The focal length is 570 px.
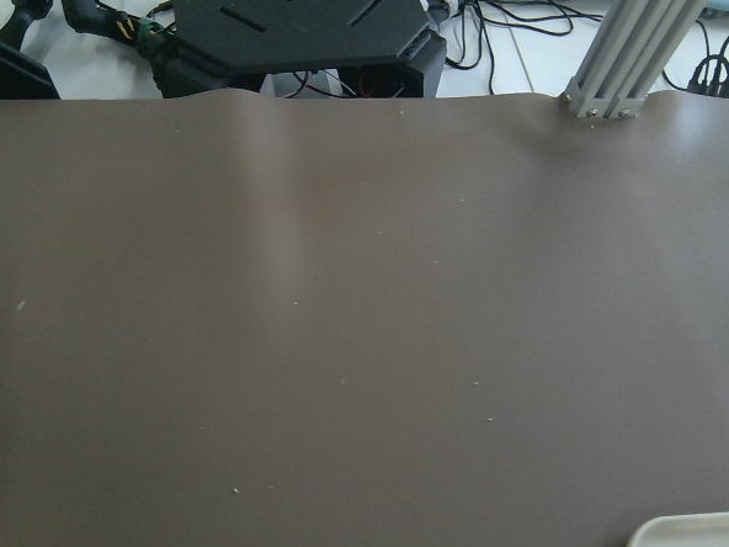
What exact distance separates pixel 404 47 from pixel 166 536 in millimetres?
455

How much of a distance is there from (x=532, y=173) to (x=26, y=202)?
1.370ft

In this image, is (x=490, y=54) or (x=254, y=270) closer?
(x=254, y=270)

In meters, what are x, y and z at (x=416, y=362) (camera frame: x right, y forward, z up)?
(0.037, 0.407, -0.064)

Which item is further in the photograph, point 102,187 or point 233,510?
point 102,187

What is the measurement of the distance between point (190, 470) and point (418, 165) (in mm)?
304

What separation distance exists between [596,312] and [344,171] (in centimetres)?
23.3

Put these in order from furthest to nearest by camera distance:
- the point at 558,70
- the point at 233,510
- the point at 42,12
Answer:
the point at 558,70 → the point at 42,12 → the point at 233,510

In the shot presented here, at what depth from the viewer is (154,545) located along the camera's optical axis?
0.331 meters

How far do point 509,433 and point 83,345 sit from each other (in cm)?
29.6

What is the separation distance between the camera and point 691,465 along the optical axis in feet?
1.277

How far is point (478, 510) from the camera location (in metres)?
0.360

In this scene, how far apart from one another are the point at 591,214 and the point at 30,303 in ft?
1.459

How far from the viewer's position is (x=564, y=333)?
0.431m

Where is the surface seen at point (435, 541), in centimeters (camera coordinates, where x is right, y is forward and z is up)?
(4.3, 34.8, -16.4)

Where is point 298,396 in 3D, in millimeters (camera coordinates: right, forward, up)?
(-45, 386, -83)

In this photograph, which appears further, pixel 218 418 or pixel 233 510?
pixel 218 418

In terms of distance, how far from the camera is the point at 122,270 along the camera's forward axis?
1.378ft

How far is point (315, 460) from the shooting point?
36.5 cm

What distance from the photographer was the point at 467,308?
0.434 meters

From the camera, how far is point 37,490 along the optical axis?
1.113ft

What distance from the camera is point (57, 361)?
381 millimetres

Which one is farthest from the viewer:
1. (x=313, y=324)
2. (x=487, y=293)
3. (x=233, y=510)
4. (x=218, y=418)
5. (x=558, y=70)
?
(x=558, y=70)
